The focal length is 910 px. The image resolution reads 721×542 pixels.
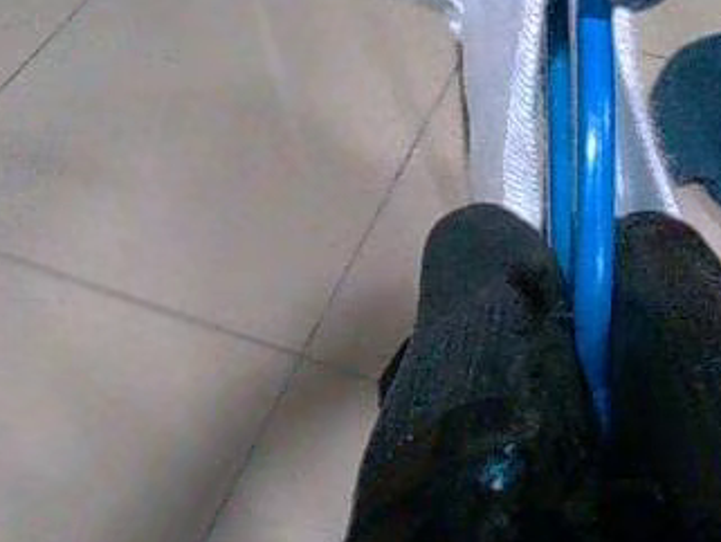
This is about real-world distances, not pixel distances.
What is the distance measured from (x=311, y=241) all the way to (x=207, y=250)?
0.357ft

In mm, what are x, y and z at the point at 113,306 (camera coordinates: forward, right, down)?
(983, -246, 34)

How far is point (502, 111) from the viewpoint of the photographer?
0.109 metres

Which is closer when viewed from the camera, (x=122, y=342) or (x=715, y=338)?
(x=715, y=338)

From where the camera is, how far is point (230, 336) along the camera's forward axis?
3.088ft

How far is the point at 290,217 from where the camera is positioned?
1.001m

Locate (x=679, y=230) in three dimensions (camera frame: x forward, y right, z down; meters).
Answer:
(0.084, 0.030, -0.004)

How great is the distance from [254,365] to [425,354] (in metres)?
0.865

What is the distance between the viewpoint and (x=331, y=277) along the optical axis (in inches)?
37.57

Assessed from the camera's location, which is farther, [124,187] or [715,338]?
[124,187]

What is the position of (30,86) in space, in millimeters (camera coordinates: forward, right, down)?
(1201, -409, -234)

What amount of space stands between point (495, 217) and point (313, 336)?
0.846 m

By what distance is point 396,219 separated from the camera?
966 mm

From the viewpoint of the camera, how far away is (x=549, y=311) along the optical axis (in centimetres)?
7.2

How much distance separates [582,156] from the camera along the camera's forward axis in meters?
0.084

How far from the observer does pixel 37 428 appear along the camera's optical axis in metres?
0.920

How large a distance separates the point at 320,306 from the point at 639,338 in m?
0.868

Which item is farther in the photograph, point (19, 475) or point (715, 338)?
point (19, 475)

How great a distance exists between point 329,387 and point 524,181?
0.807 metres

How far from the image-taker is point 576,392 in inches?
2.64

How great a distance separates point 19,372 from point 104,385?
0.087 metres
